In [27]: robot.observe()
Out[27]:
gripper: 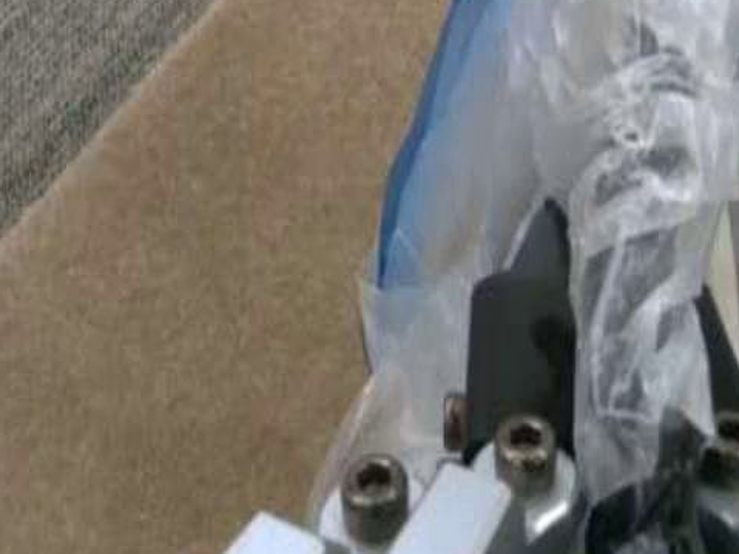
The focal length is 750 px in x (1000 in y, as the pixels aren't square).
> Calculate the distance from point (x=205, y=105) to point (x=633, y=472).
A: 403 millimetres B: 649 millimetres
A
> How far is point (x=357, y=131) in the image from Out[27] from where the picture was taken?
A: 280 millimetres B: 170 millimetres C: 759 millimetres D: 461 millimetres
D
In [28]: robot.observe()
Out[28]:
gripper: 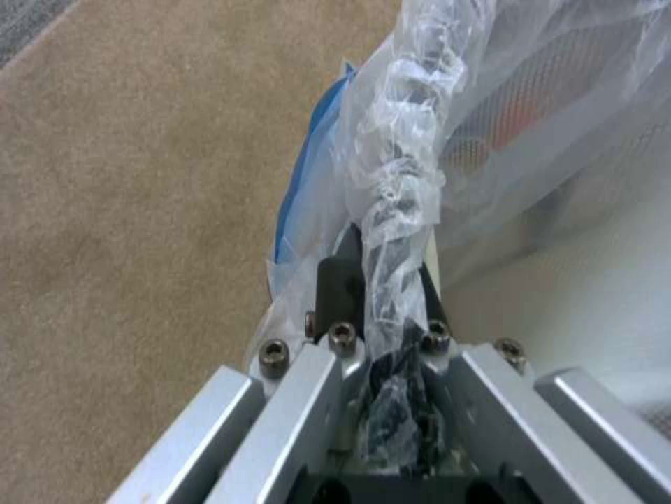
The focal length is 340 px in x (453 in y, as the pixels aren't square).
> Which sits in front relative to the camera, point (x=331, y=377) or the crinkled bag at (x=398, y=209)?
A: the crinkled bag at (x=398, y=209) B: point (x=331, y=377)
B
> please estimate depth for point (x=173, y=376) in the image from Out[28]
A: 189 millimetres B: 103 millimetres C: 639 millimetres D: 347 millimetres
D
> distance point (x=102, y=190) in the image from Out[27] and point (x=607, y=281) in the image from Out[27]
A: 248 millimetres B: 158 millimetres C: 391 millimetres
C
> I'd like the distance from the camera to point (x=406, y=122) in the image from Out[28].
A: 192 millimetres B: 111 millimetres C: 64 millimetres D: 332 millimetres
B
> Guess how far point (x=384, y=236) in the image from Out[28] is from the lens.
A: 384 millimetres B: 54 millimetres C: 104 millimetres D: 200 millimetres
C
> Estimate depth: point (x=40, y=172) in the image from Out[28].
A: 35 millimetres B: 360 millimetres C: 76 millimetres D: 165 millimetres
B
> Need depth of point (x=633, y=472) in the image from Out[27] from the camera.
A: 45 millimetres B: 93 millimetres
B
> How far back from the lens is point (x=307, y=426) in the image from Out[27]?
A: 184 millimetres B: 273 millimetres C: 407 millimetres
C
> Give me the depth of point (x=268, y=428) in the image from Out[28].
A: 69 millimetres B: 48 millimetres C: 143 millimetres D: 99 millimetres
A
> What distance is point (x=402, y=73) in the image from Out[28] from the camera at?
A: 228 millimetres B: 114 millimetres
B
